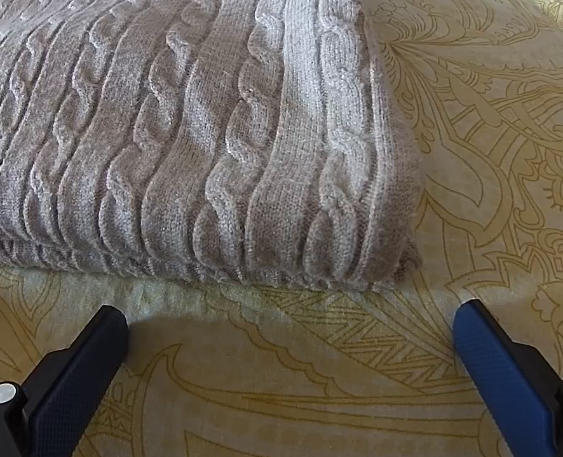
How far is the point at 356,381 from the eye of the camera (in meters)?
0.103

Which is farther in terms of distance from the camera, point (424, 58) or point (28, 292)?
point (424, 58)

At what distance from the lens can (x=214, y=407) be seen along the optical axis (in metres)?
0.100

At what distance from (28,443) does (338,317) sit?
8.9cm

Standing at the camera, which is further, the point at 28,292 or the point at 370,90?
the point at 28,292

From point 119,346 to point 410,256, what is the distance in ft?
0.308

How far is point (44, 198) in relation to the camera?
0.091 meters

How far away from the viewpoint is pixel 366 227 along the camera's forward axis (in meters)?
0.081

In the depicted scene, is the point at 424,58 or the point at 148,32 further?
the point at 424,58

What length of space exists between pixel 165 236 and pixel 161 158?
22 millimetres

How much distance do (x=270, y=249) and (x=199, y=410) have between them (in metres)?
0.053

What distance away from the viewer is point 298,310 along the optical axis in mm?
115

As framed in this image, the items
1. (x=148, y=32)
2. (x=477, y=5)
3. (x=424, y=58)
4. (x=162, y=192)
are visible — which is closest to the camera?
(x=162, y=192)

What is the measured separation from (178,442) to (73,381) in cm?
3.6

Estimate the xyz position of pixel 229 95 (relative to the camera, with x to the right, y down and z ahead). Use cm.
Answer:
(-1.5, -3.7, 10.6)

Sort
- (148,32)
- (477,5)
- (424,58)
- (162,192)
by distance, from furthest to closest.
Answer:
(477,5), (424,58), (148,32), (162,192)

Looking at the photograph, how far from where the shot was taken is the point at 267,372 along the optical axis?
105 mm

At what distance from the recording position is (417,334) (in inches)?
4.29

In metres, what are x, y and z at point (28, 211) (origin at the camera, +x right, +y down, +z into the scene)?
(-0.069, -0.003, 0.091)

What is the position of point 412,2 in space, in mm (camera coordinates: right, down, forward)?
(87, -149, 217)

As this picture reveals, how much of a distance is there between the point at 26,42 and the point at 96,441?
13.8 cm

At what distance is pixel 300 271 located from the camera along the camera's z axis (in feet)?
0.294

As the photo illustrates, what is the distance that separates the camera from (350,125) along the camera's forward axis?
0.094 m
